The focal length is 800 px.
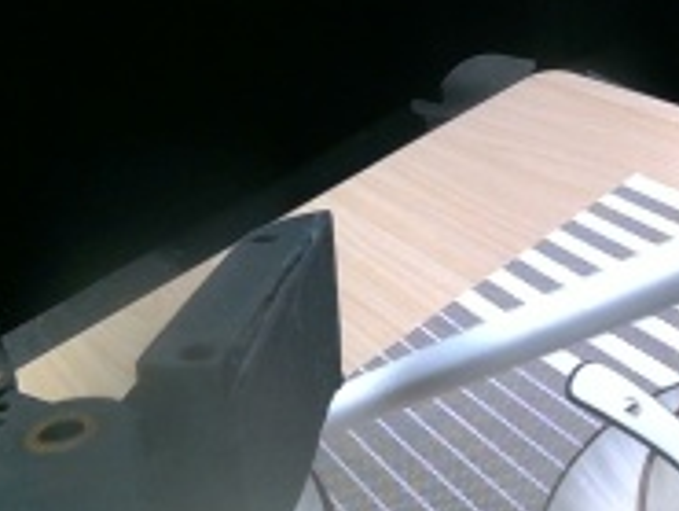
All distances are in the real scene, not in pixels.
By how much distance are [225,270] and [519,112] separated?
0.51 metres

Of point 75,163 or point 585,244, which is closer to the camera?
point 585,244

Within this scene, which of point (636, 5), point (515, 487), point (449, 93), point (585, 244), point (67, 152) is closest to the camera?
point (515, 487)

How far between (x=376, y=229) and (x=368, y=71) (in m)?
1.14

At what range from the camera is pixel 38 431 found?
0.07m

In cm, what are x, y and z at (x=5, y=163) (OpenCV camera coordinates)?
(-46.4, -13.4, 124.7)

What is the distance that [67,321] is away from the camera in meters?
1.43

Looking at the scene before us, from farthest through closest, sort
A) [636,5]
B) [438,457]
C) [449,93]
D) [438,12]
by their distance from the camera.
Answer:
1. [449,93]
2. [438,12]
3. [636,5]
4. [438,457]

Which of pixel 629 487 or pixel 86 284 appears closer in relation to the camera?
pixel 629 487

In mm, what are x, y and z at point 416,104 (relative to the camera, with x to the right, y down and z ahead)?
(170, -324, 1704)

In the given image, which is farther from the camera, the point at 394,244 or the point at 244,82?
the point at 244,82

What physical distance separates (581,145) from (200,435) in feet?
1.57

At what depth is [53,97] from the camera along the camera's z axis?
1.25 metres

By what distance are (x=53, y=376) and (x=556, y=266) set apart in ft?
0.90

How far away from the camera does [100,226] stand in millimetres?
1379

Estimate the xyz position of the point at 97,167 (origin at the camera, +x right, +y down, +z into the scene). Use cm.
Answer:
(-36.4, -14.0, 133.1)

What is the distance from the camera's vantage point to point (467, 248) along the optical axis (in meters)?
0.46

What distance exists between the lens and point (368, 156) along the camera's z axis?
1.66 meters

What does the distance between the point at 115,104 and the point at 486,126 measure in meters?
0.87

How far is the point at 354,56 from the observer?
1.55m

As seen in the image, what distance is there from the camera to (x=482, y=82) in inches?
68.24

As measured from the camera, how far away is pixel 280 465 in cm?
8.4

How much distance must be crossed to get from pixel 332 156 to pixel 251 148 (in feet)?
0.59
